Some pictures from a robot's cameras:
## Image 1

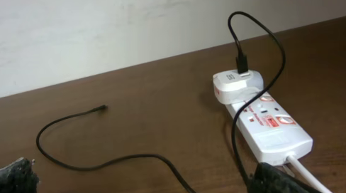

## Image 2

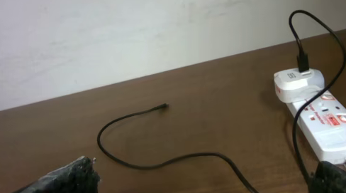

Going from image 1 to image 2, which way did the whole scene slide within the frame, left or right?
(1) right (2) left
1
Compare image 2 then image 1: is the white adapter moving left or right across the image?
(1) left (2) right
1
